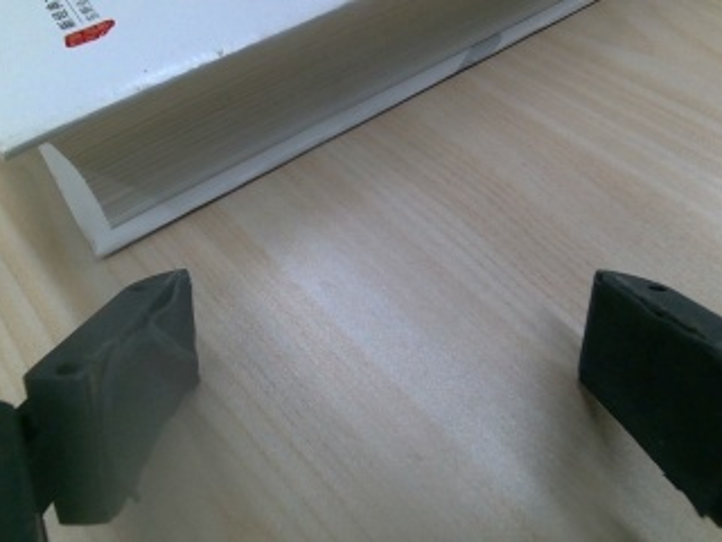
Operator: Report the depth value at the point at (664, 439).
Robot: 7.2cm
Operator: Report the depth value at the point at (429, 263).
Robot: 11.7cm
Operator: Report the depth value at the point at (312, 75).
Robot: 11.8cm
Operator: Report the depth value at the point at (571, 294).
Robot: 11.3cm
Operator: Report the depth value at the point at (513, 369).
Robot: 10.5cm
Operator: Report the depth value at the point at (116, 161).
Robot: 10.4cm
